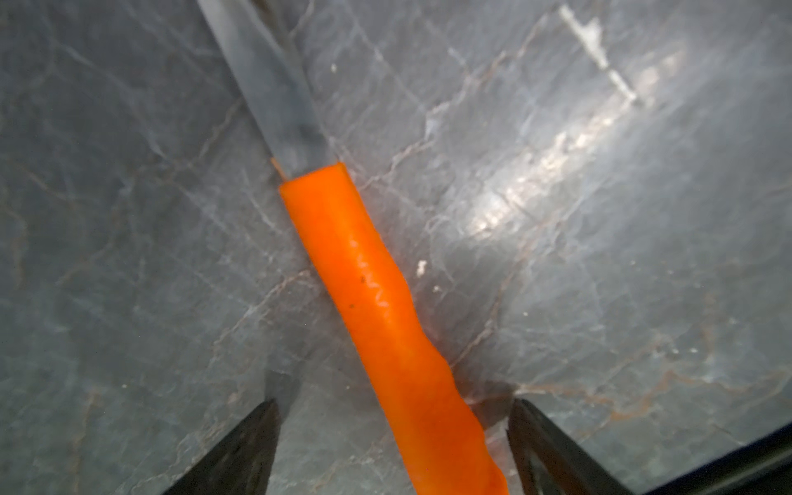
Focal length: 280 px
Distance from the end of the fingers to the long blade at pixel (251, 36), please. -> 10.3 cm
With respect to the gripper, is the orange handle located on the left or on the right? -> right
